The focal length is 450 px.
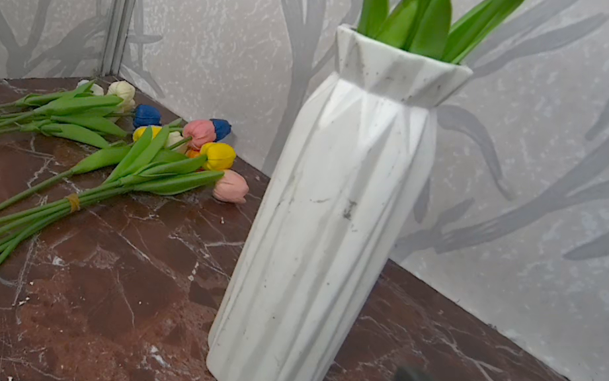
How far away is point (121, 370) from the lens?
0.300 meters

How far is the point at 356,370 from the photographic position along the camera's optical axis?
0.418 m

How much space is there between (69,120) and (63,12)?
306mm

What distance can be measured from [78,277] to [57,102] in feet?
0.856

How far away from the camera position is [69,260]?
35.4cm

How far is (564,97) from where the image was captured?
550 mm

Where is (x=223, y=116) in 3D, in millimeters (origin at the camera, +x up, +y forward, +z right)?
(114, 735, -137)

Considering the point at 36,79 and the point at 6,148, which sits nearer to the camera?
the point at 6,148

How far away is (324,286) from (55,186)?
0.306 meters

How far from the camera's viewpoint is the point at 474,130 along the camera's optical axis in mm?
590

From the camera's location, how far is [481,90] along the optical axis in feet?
1.897

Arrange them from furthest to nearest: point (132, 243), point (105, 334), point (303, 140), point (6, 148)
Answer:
point (6, 148) > point (132, 243) > point (105, 334) > point (303, 140)

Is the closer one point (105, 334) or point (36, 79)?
point (105, 334)

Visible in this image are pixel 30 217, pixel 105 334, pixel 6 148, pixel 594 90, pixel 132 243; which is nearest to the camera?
pixel 105 334

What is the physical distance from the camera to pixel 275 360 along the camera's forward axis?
30.4 centimetres

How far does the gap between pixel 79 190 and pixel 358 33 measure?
0.335m

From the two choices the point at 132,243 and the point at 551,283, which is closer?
the point at 132,243

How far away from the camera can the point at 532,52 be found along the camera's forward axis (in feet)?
1.810

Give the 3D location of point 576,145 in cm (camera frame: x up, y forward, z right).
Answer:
(4.9, 55.5, 25.8)

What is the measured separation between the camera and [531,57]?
55.4 cm

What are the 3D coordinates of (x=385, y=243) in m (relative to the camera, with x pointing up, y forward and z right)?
(-0.026, 0.281, 0.040)

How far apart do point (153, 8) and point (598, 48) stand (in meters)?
0.617

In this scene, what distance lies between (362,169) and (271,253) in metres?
0.075
